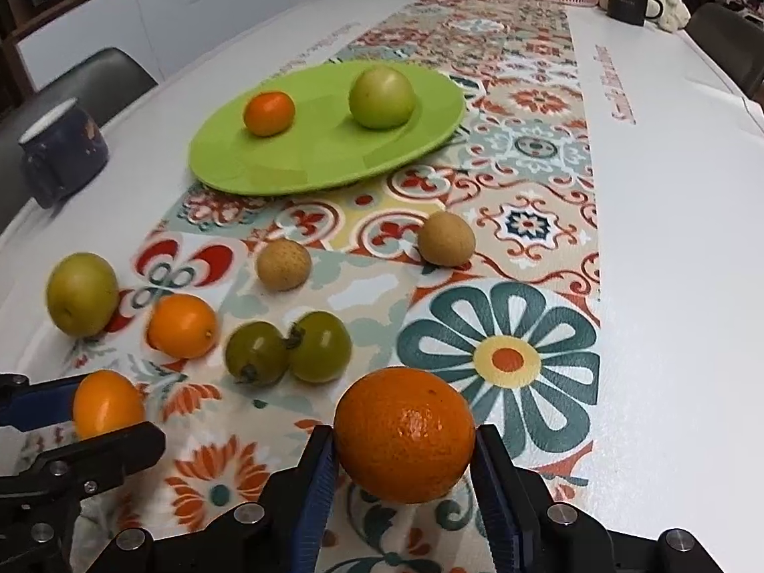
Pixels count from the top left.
If the arm picks up the dark mug located at (77, 159) and sets it down on the orange located at (404, 427), is its sideways motion in the image leftward?
Answer:
No
If a robot mixed up left and right and fetched what it thought was the left one of the orange located at (404, 427) and the dark mug located at (77, 159) in this image, which would it bring, the orange located at (404, 427) or the dark mug located at (77, 159)?
Answer:
The orange
When handing tools across in bottom-to-top image order, which of the dark mug located at (77, 159) or the orange located at (404, 427) passes over last?
Answer:
The dark mug
